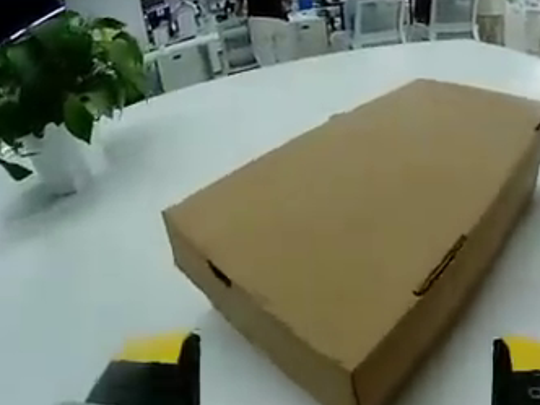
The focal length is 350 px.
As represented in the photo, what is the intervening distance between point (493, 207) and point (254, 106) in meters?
0.58

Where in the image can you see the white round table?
(7,295)

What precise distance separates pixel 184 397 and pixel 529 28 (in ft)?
15.39

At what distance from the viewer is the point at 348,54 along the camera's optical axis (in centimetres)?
96.0

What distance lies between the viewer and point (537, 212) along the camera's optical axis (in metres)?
0.24

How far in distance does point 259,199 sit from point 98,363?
0.19m

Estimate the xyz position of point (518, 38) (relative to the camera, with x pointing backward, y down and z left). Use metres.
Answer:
(-2.764, -1.867, -2.693)

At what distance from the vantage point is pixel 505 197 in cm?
16.0

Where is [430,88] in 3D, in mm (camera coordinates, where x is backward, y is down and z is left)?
(-294, -112, -153)

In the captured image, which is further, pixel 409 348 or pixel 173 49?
pixel 173 49

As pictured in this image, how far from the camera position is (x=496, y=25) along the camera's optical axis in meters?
2.57

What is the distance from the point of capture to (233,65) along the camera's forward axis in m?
2.98

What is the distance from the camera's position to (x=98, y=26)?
0.49 metres

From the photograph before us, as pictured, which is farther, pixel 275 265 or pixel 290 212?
pixel 290 212

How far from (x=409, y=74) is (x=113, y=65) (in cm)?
60.2

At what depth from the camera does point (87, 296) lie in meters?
0.30

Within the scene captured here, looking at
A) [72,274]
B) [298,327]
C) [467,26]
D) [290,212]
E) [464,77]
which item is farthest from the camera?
[467,26]

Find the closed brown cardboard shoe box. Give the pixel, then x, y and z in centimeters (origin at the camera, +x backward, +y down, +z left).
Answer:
(365, 222), at (-15.9, 1.0, -4.5)

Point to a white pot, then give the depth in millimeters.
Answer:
[60, 161], 502 millimeters

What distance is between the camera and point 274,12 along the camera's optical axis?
97.86 inches
